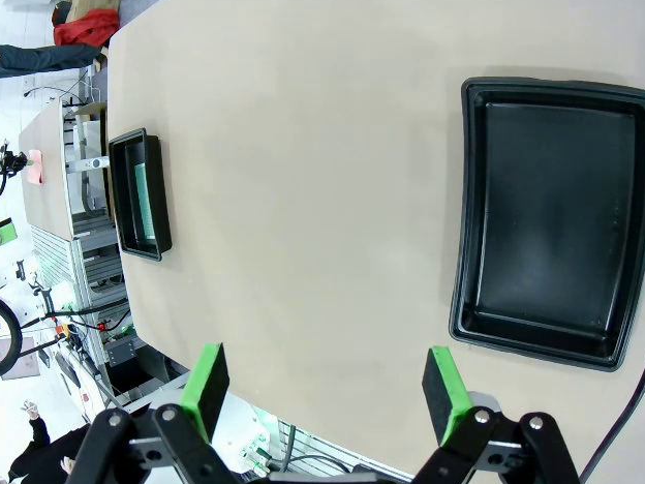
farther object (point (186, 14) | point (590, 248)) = point (186, 14)
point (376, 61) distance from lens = 28 centimetres
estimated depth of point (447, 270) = 29 centimetres
